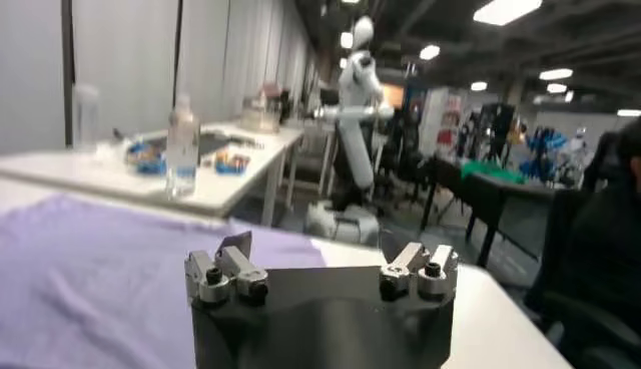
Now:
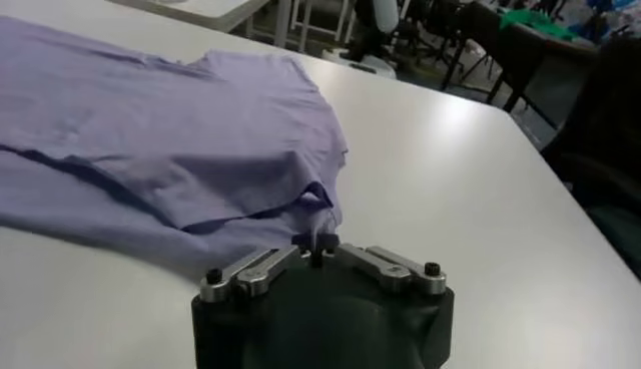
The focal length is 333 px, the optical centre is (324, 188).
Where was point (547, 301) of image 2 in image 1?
out of view
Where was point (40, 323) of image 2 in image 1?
out of view
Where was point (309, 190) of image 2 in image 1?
hidden
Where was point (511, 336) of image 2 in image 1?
out of view
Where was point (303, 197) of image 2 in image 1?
hidden
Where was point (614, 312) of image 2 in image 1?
out of view
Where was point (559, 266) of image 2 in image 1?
out of view
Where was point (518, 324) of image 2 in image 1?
out of view
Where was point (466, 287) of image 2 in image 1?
out of view
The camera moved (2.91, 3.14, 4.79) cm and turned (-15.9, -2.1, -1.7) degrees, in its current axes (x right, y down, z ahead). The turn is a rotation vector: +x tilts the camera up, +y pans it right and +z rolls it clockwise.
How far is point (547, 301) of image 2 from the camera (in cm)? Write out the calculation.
Same point in image 1: out of view, so can't triangulate
Depth ≈ 28.2 cm
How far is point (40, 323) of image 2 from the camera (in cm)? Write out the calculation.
Same point in image 1: out of view, so can't triangulate
Depth ≈ 18.4 cm
